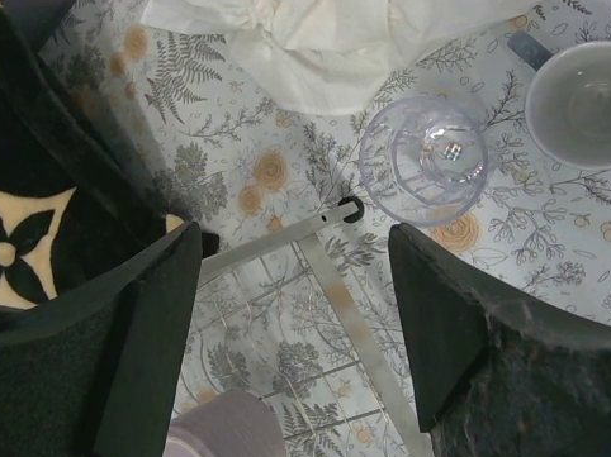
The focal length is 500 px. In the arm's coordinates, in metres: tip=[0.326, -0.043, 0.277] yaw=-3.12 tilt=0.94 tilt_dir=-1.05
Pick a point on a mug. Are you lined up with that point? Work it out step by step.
Mug: at (598, 105)
Spot straight below the gripper: (494, 164)
Error right in the image ≈ 0.067 m
Error up in the image ≈ 0.043 m
Image right, in the arm's axes = (cos(yaw), sin(yaw)) = (cos(-3.12), sin(-3.12)) = (-1.000, -0.022)
Image up, in the arm's axes = (-sin(yaw), cos(yaw)) = (0.022, -1.000)
Move = error right × image right + error up × image up = 0.067 × (-1.000, -0.022) + 0.043 × (0.022, -1.000) = (-0.066, -0.044) m
Target = tip + move = (0.326, -0.043) + (-0.066, -0.044) = (0.260, -0.087) m
Length of the move = √((-0.066)² + (-0.044)²) = 0.079 m
Lined up (within 0.02 m)? 0.079 ≥ 0.02, so no
